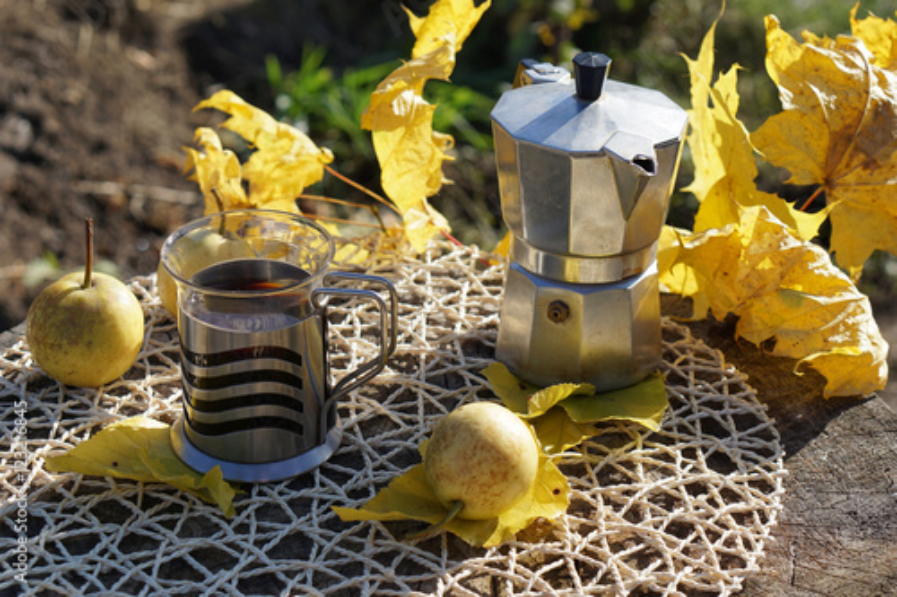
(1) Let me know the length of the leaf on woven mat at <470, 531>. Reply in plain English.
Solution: The longest side of the leaf on woven mat at <470, 531> is approximately 10.1 centimeters.
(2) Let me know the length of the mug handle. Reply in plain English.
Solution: The longest side of the mug handle is approximately 7.4 centimeters.
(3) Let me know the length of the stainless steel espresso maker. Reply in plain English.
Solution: The longest side of the stainless steel espresso maker is approximately 14.7 centimeters.
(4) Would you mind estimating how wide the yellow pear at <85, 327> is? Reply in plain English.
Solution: The span of the yellow pear at <85, 327> from edge to edge is 5.5 centimeters.
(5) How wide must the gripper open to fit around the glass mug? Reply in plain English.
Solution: Width-wise, the glass mug comes in at 9.2 centimeters.
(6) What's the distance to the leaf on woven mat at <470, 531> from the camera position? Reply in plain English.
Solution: The leaf on woven mat at <470, 531> appears at a camera distance of 59.1 centimeters.
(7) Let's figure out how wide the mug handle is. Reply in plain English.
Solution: To grasp the mug handle, the gripper must open about 3.2 centimeters.
